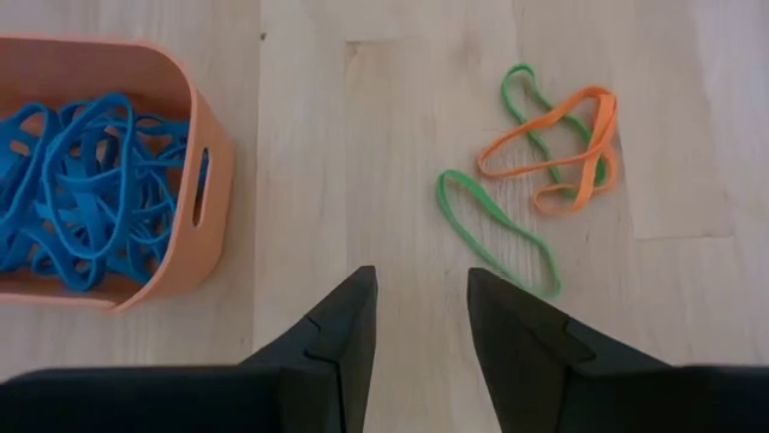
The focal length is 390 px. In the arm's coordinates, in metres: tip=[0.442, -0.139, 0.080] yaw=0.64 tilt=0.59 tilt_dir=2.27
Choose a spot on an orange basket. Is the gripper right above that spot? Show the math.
Orange basket: pixel (57, 71)
Spot straight below the gripper: (413, 295)
Error right in the picture ≈ -0.155 m
Error up in the picture ≈ 0.092 m
Picture right, in the arm's axes = (cos(yaw), sin(yaw)) = (cos(0.64), sin(0.64)) = (0.802, 0.597)
Picture up, in the arm's axes = (-sin(yaw), cos(yaw)) = (-0.597, 0.802)
Move = error right × picture right + error up × picture up = -0.155 × (0.802, 0.597) + 0.092 × (-0.597, 0.802) = (-0.179, -0.019) m
Target = tip + move = (0.442, -0.139) + (-0.179, -0.019) = (0.263, -0.158) m
Length of the move = √((-0.179)² + (-0.019)²) = 0.180 m
Lined up (within 0.02 m)? 0.180 ≥ 0.02, so no
